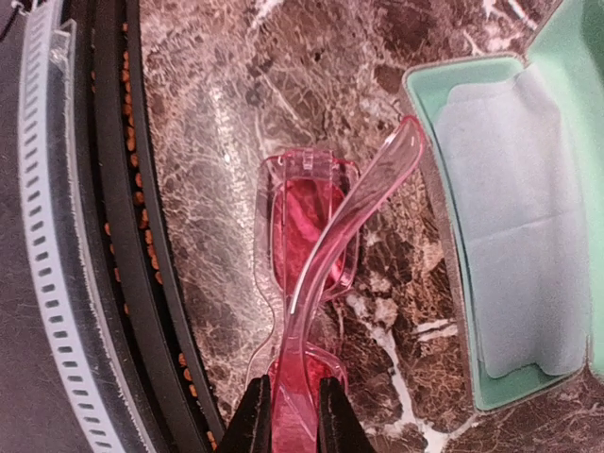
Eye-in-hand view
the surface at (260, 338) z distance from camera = 15 cm.
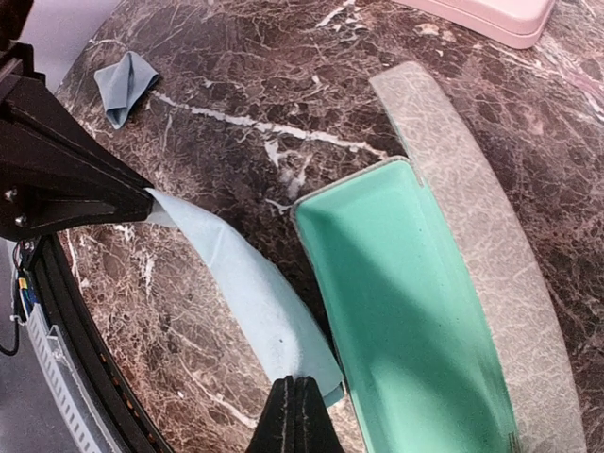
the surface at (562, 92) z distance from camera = 13 cm.
